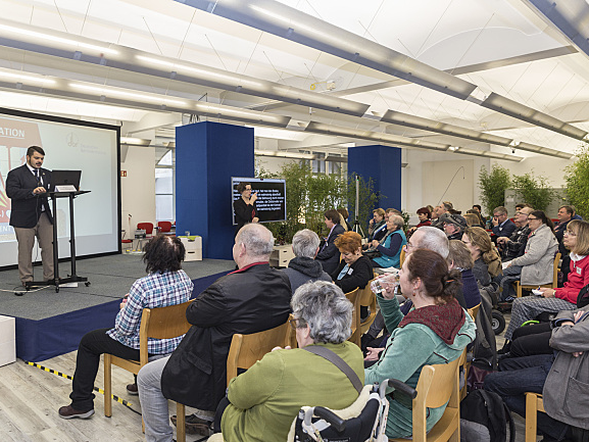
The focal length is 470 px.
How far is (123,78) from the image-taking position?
9518 millimetres

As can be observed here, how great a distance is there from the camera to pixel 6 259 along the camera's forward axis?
24.8ft

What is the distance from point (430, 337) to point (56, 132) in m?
7.93

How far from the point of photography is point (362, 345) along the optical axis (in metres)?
4.04

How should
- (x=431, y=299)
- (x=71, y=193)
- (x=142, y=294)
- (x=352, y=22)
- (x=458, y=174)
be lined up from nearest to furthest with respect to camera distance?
(x=431, y=299)
(x=142, y=294)
(x=71, y=193)
(x=352, y=22)
(x=458, y=174)

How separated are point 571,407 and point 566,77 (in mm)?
10465

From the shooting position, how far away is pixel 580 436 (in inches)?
96.7

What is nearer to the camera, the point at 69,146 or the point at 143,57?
the point at 143,57

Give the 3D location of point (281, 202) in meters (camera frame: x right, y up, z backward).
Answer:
(-0.28, 0.38, -9.94)

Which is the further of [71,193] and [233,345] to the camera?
[71,193]

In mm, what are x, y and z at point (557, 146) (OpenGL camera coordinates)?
(11321, 3201, -20201)

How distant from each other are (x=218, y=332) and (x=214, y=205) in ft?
22.0

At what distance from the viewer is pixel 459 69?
760 centimetres

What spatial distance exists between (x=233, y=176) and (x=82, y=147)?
2798mm

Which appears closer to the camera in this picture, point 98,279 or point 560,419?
point 560,419

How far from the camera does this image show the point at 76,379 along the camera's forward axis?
128 inches

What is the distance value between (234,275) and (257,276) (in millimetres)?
129

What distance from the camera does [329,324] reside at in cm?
181

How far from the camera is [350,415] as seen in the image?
1.53m

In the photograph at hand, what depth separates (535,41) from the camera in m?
6.71

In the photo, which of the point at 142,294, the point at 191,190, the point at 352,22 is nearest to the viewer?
the point at 142,294

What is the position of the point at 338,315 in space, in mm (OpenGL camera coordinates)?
(170, -366, -1825)

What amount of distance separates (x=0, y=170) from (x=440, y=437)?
7437 millimetres
